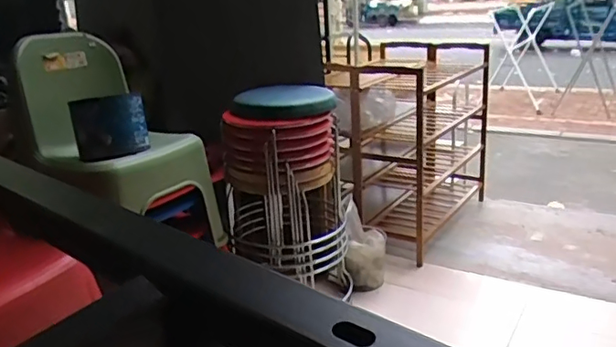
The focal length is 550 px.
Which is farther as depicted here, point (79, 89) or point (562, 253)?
point (562, 253)

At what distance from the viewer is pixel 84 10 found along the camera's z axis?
6.290ft

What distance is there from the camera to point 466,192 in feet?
7.86

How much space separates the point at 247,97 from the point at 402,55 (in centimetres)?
102.2

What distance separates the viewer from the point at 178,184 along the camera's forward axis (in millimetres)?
1310

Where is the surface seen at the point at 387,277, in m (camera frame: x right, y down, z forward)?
(0.258, 0.339, 1.797)

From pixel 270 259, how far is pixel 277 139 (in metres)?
0.35

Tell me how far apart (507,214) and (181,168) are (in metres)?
1.53

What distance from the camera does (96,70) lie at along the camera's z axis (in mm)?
1408

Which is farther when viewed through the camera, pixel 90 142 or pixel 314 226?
pixel 314 226

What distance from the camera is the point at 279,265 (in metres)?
1.51

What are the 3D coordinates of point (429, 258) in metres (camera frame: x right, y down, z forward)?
(0.433, 0.306, 1.970)

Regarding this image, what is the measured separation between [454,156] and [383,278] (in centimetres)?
71.6

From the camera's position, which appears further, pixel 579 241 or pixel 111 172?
pixel 579 241

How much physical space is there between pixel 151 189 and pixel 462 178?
1.61 meters

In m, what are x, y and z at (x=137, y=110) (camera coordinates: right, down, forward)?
(-0.379, -0.139, 1.224)

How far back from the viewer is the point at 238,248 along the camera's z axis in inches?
59.54

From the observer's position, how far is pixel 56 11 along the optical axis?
6.683 ft

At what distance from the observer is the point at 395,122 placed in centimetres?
208.5

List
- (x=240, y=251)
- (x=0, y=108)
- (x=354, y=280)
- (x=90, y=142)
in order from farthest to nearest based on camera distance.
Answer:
(x=354, y=280) > (x=240, y=251) > (x=0, y=108) > (x=90, y=142)

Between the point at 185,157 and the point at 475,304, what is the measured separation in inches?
40.55

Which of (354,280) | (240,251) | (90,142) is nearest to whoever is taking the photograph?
(90,142)

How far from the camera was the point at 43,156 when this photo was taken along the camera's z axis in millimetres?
1273
